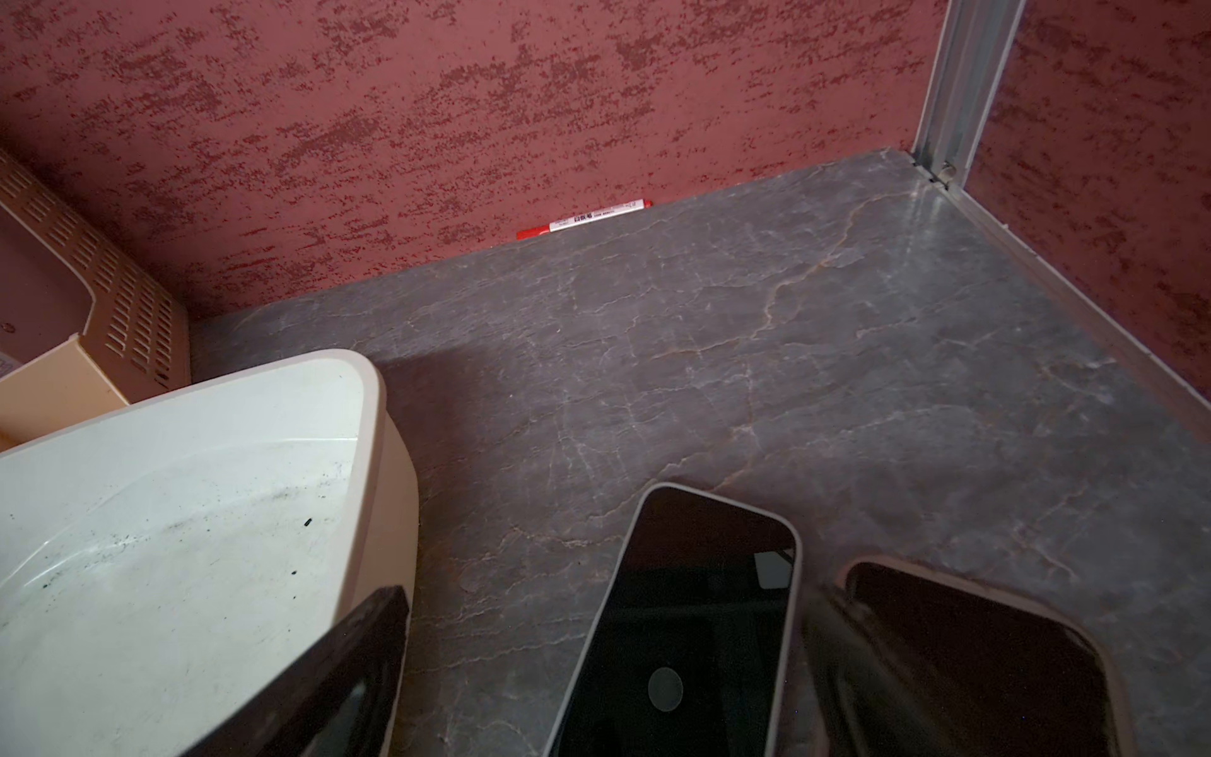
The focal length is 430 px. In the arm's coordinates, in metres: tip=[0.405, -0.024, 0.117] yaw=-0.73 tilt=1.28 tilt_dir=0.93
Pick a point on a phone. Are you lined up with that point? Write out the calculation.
Phone: at (678, 676)
Where the gripper would land if lowered straight down: (669, 710)
Gap right in the picture ≈ 0.005 m
Gap up in the picture ≈ 0.010 m
Picture right, in the arm's axes = (cos(yaw), sin(yaw)) = (cos(-0.73), sin(-0.73)) = (0.745, -0.667)
Picture up, in the arm's axes = (-sin(yaw), cos(yaw)) = (0.667, 0.745)
Move = gap right × picture right + gap up × picture up = 0.005 × (0.745, -0.667) + 0.010 × (0.667, 0.745) = (0.010, 0.004) m
Target = tip + move = (0.405, -0.024) + (0.010, 0.004) = (0.415, -0.020) m
Length of the move = √(0.010² + 0.004²) = 0.011 m
Lined up (within 0.02 m)? 0.011 < 0.02, so yes
